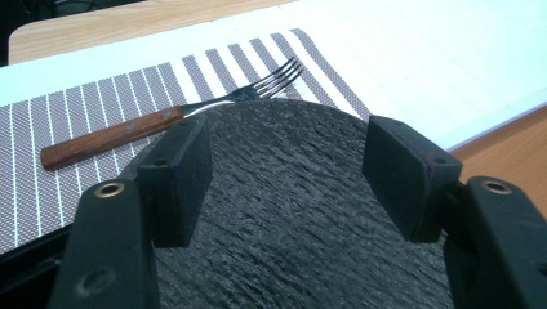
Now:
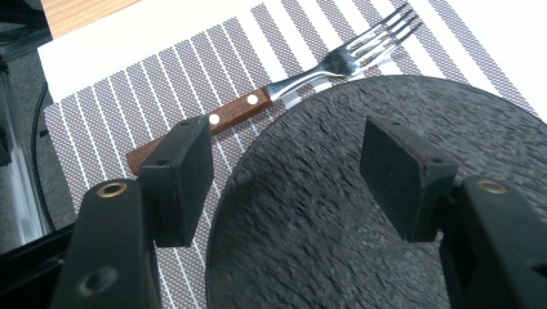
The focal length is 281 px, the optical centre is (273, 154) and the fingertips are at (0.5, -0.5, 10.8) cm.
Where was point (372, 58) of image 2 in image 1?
[270, 94]
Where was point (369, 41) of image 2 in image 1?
[269, 83]
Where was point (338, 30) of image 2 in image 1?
[247, 74]
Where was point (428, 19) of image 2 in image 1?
[312, 67]
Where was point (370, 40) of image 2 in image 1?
[270, 82]
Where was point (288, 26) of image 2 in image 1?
[209, 70]
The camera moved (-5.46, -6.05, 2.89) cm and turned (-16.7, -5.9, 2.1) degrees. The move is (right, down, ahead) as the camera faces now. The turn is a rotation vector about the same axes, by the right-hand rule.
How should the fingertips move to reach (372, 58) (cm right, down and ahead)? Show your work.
Same point in image 1: (270, 94)
Lens distortion: small
Corrected for the turn = (270, 94) rotated by (16.7, 5.9, -2.1) degrees = (296, -1)
Parallax in x = 296 − 372 = -76 px
Pixels from centre = 296 − 273 = 23 px
Depth = (focal length × move right − pixels from centre × move ahead) ÷ parallax = (281 × (-5.46) − 23 × 2.89) ÷ (-76) = (-1534.26 − 66.47) ÷ (-76) = -1600.73 ÷ (-76) = 21.1 cm
Right of the camera = (x − centre x) × depth ÷ focal length = (372 − 273) × 21.1 ÷ 281 = 7.4 cm
Down from the camera = (y − centre y) × depth ÷ focal length = (58 − 154) × 21.1 ÷ 281 = -7.2 cm
Offset = (right, down, depth) − fingertips = (7.4, -7.2, 21.1) − (0.5, -0.5, 10.8) = (6.9, -6.7, 10.3) cm
Is that point where the fingertips would close? no
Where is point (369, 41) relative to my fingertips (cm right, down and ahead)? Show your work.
Same point in image 1: (269, 83)
Lens distortion: small
Corrected for the turn = (269, 83) rotated by (16.7, 5.9, -2.1) degrees = (295, -15)
Parallax in x = 295 − 369 = -74 px
Pixels from centre = 295 − 273 = 22 px
Depth = (focal length × move right − pixels from centre × move ahead) ÷ parallax = (281 × (-5.46) − 22 × 2.89) ÷ (-74) = (-1534.26 − 63.58) ÷ (-74) = -1597.84 ÷ (-74) = 21.6 cm
Right of the camera = (x − centre x) × depth ÷ focal length = (369 − 273) × 21.6 ÷ 281 = 7.4 cm
Down from the camera = (y − centre y) × depth ÷ focal length = (41 − 154) × 21.6 ÷ 281 = -8.7 cm
Offset = (right, down, depth) − fingertips = (7.4, -8.7, 21.6) − (0.5, -0.5, 10.8) = (6.9, -8.2, 10.8) cm
Is that point where the fingertips would close? no
